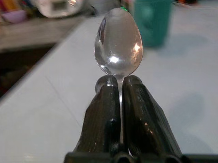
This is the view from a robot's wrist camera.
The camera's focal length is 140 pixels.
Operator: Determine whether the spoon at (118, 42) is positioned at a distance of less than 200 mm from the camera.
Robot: Yes.
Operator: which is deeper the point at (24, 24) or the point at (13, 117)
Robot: The point at (24, 24).
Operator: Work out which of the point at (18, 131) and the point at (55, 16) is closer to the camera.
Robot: The point at (18, 131).
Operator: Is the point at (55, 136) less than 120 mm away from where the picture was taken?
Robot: No.
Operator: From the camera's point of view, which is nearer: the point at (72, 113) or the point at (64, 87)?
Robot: The point at (72, 113).
